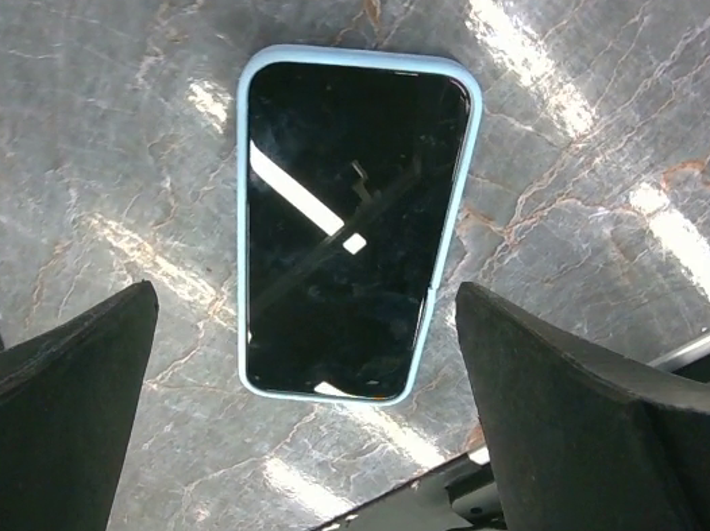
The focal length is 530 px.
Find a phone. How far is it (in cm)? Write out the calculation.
Position in the image: (355, 139)
Edge pixels: (238, 217), (451, 235)
Size in the image = sqrt((451 - 238)^2 + (235 - 217)^2) = 214 px
Real size ≈ 7.5 cm
Distance from the camera = focal length * real size / size in the image = 530 * 7.5 / 214 = 18.6 cm
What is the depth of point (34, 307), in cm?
23.3
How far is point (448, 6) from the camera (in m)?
0.158
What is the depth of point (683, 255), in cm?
19.6
